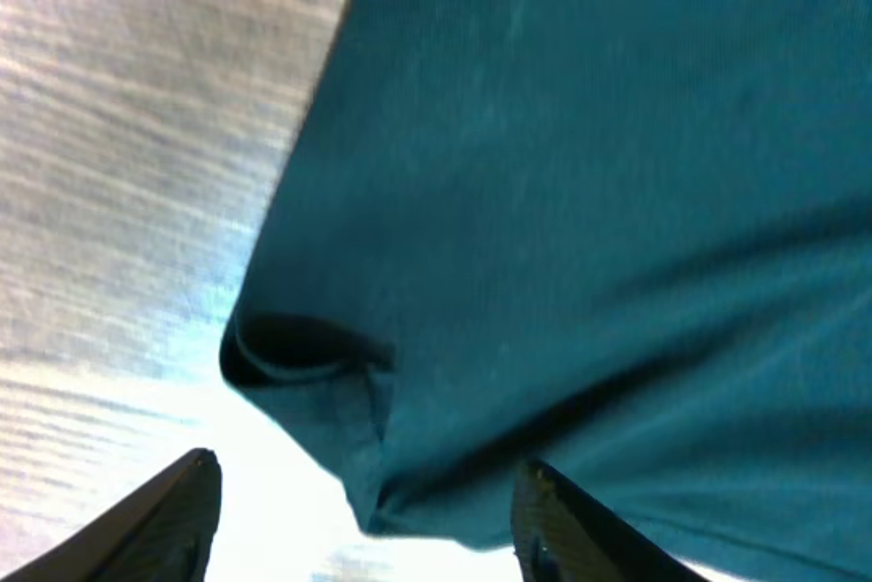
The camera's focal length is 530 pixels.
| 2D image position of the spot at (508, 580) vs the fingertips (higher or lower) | lower |
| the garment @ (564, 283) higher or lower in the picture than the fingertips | higher |
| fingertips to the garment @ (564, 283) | 2.4 inches to the right / 0.1 inches up / 3.0 inches forward |
